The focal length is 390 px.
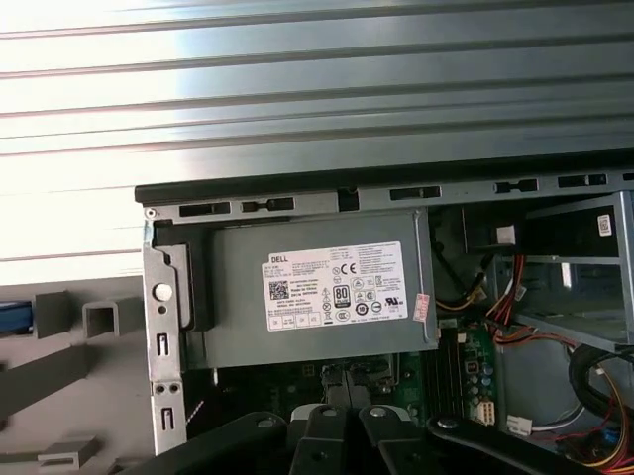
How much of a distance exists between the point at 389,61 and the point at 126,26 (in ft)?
0.848

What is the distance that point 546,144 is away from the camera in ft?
1.247

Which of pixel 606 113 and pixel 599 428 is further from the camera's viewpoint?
pixel 606 113

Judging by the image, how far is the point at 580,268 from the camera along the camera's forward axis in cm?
36.6

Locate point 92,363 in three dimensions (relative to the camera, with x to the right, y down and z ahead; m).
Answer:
(-0.210, 0.114, 0.363)

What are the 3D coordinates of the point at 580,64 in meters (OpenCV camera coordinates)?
(0.260, -0.176, 0.383)

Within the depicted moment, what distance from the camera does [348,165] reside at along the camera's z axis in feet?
1.235

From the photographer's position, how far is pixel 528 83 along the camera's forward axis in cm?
38.1

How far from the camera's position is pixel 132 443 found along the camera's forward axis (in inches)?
14.20

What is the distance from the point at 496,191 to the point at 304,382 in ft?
0.769

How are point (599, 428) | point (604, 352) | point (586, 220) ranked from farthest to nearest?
point (599, 428) → point (604, 352) → point (586, 220)

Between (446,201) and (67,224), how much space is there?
1.143 feet

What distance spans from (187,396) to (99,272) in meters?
0.223

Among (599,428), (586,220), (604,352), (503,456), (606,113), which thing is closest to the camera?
(503,456)

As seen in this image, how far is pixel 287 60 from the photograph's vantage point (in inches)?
14.87

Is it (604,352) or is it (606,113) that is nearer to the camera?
(604,352)

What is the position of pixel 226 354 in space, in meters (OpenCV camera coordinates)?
(-0.050, 0.062, 0.214)

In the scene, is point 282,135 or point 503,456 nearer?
point 503,456

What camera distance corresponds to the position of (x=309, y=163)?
37.6cm

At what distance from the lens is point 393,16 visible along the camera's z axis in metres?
0.380

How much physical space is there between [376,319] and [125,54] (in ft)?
1.154

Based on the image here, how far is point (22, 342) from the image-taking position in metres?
0.360

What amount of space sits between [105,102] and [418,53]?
0.307m
